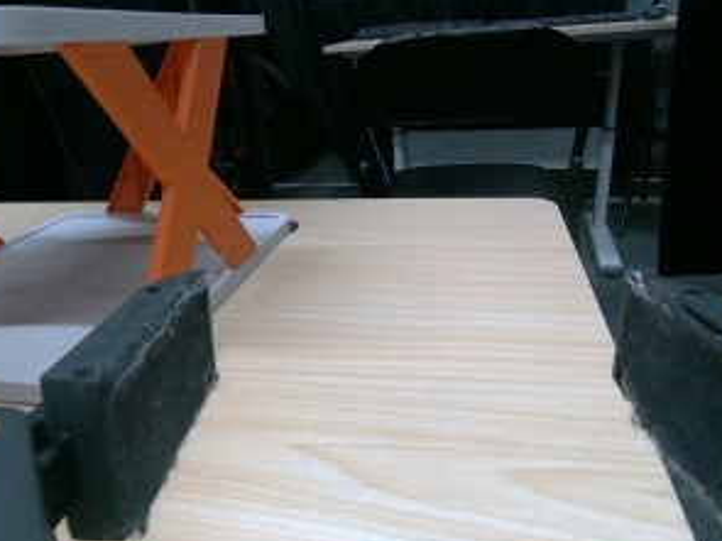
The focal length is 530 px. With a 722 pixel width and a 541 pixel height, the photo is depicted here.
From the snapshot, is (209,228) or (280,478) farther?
(209,228)

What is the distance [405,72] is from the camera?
0.936 meters

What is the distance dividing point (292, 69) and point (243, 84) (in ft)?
0.921

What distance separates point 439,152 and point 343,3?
639mm

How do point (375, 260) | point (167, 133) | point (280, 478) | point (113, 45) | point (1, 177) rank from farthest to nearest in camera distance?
point (1, 177), point (375, 260), point (167, 133), point (113, 45), point (280, 478)

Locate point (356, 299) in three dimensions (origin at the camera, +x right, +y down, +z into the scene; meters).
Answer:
(-0.003, 0.019, 0.342)

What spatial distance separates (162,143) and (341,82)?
1.919m

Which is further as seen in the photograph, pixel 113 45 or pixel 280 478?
pixel 113 45

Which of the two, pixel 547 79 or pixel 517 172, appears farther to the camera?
pixel 517 172

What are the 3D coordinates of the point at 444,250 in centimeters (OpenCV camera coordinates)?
(6.3, -1.5, 40.2)

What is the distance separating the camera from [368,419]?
238 millimetres

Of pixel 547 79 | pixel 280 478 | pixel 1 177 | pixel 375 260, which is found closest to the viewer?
pixel 280 478

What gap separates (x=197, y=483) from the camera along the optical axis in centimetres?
21.1

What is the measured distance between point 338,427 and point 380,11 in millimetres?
1948

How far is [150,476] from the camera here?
0.074 meters

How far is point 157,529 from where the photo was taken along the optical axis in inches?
7.59

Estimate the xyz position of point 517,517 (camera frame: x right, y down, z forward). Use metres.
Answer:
(0.055, 0.086, 0.185)

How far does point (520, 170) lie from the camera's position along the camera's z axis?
1.333 meters

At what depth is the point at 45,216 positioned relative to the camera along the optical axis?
0.564m

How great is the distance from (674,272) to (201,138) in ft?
3.998

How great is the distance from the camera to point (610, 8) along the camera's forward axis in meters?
1.790

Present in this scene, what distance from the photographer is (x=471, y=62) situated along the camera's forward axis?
2.990 ft

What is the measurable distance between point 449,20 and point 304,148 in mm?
834
